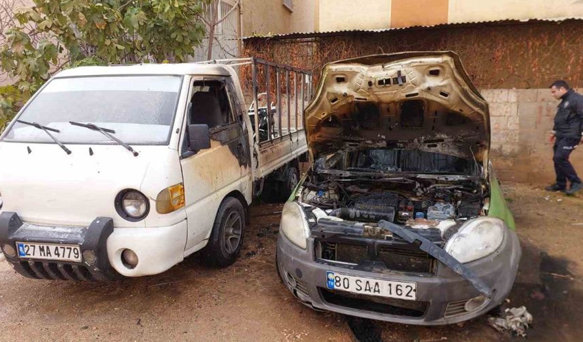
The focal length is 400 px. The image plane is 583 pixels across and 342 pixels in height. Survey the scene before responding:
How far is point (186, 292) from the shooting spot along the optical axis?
364cm

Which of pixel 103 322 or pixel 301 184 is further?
pixel 301 184

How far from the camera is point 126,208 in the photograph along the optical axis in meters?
3.01

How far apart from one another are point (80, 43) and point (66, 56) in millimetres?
847

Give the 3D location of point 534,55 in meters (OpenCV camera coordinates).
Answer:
(4.49, -2.14, 7.31)

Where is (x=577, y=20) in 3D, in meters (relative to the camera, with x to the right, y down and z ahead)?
(4.94, -2.60, 6.83)

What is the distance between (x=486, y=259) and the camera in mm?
2670

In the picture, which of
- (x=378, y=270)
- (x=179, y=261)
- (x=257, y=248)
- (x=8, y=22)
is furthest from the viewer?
(x=8, y=22)

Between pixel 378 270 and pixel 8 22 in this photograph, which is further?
pixel 8 22

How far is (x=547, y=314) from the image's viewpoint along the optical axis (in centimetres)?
316

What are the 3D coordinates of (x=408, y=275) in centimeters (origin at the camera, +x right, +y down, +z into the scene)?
(79, 70, 267)

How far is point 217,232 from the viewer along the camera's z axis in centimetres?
378

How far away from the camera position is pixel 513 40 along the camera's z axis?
7410 millimetres

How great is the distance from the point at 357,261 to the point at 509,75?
6400 millimetres

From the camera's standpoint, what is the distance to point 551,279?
378cm

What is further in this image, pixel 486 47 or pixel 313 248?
pixel 486 47

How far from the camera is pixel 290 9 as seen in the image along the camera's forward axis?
1487 centimetres

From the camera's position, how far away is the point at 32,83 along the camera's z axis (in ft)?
18.1

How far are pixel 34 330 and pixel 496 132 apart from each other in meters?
7.91

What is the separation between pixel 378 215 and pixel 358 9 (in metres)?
7.06

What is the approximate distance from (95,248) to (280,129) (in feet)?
11.8

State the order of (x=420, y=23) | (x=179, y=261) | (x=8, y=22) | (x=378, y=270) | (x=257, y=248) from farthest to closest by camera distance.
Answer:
1. (x=420, y=23)
2. (x=8, y=22)
3. (x=257, y=248)
4. (x=179, y=261)
5. (x=378, y=270)

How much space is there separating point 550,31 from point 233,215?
6.76 metres
